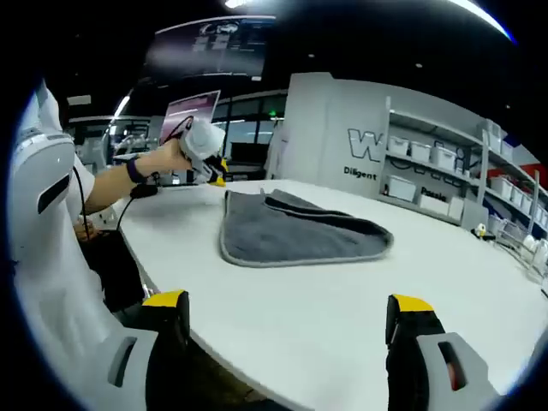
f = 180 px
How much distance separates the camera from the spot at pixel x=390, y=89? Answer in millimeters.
2064
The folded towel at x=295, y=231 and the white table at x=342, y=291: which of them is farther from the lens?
folded towel
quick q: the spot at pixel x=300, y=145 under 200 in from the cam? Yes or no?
yes
